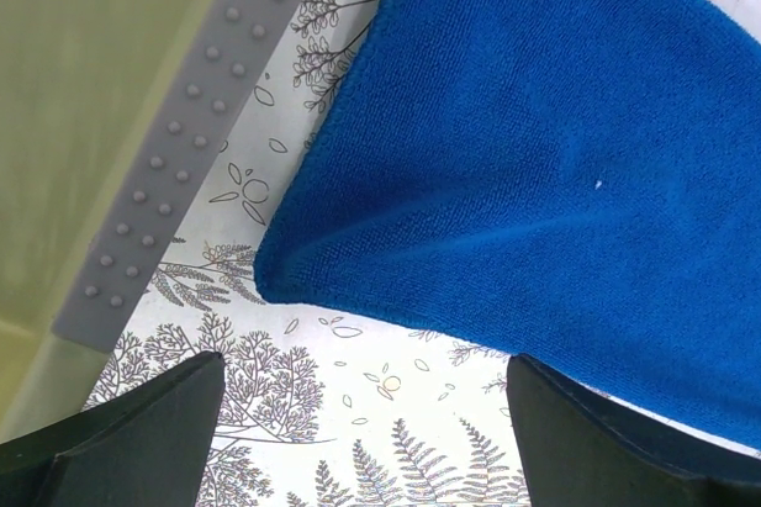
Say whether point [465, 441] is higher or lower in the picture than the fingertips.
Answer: lower
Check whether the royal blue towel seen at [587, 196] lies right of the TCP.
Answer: yes
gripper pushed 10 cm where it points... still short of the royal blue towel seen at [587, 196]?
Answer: no
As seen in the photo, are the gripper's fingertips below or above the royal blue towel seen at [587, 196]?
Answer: below
